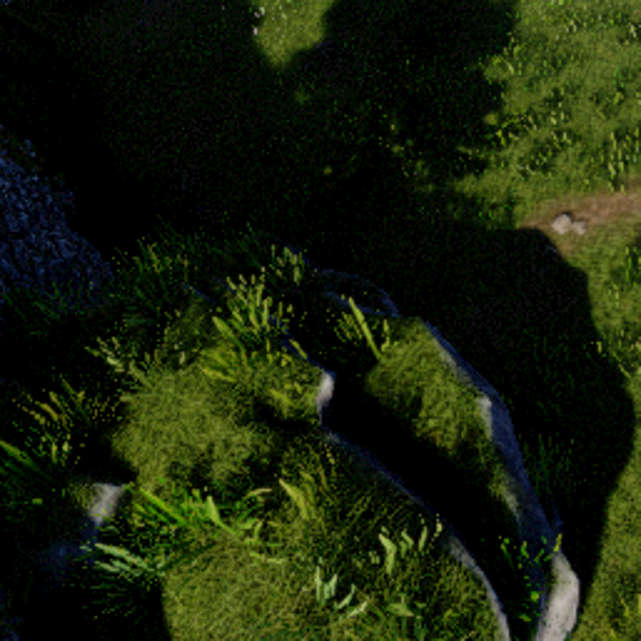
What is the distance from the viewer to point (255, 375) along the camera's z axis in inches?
292

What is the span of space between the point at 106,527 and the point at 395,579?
8.27 ft

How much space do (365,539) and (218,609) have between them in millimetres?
1276

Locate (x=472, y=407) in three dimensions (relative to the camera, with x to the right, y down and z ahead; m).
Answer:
(1.41, 0.76, 7.23)

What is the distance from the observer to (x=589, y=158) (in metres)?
12.3

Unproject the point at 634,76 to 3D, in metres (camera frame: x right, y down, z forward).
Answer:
(5.42, -4.22, 12.91)

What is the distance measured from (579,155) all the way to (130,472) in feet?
28.5

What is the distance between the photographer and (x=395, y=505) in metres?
6.43

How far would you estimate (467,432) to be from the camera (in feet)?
23.5

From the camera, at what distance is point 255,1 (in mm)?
17976

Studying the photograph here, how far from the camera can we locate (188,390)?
7583mm

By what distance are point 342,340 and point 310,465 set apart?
1.47 m

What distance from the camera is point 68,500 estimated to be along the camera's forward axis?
7.11 m

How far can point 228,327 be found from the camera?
7320mm

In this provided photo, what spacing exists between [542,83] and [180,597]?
10900 mm

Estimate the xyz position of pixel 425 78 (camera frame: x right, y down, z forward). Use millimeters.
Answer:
(2113, -4815, 15230)

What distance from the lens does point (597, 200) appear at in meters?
11.7
